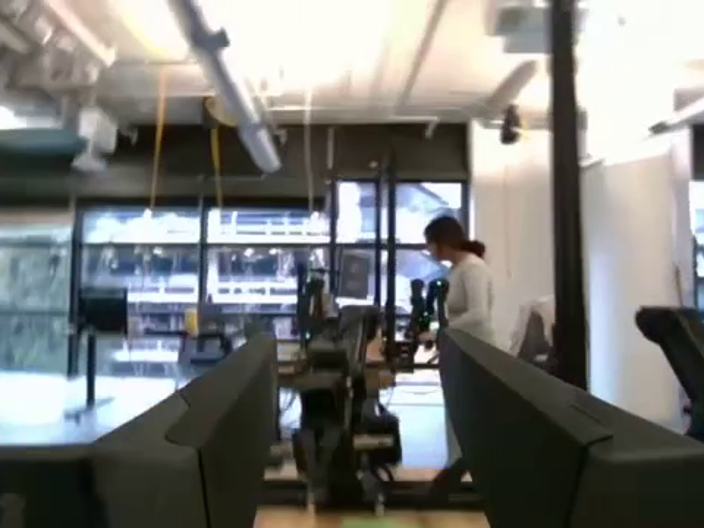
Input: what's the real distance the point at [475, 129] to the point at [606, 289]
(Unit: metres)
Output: Approximately 1.86 m.
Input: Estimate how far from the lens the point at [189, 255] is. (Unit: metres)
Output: The point at [189, 255] sits about 4.25 m away.
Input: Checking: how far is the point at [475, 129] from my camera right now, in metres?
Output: Depth: 4.63 m.
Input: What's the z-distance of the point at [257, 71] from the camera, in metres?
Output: It's roughly 3.75 m from the lens.
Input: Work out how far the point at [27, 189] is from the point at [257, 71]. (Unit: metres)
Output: 2.49 m
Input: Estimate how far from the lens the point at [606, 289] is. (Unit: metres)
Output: Looks like 4.35 m.
